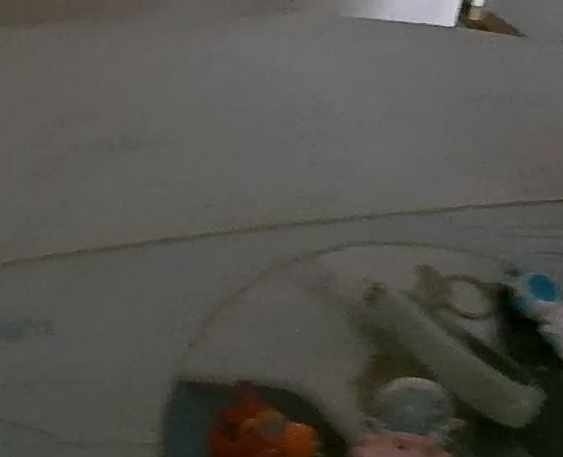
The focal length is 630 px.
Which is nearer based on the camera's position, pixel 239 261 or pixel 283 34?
pixel 239 261

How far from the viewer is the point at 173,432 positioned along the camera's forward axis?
0.221m

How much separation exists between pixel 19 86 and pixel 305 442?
1.060 ft

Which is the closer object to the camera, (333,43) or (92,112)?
(92,112)

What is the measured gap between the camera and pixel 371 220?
1.106 feet

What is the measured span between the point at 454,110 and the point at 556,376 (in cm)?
25.0

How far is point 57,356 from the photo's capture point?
0.241 m

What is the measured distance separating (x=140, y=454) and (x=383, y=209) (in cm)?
19.3

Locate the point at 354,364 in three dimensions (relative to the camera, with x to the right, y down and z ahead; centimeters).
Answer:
(3.0, 5.6, 25.9)

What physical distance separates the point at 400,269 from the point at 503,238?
75mm

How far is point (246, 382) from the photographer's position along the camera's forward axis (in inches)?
9.63

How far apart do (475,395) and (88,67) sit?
13.93 inches

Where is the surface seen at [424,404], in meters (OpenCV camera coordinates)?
(0.051, 0.063, 0.218)

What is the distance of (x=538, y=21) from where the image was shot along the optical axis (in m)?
2.682

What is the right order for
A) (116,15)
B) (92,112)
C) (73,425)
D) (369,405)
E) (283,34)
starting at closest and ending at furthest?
(73,425) < (369,405) < (92,112) < (283,34) < (116,15)

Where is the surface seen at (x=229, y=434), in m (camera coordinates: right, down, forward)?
(-0.019, 0.072, 0.216)

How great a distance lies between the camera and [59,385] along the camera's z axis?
231 millimetres

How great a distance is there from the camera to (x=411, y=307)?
0.823 ft

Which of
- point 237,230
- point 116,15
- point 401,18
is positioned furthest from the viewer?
point 401,18

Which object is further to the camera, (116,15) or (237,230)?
(116,15)

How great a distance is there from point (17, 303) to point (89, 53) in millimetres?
257

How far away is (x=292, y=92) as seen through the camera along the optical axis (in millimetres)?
440

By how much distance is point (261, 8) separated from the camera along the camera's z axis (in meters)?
1.233
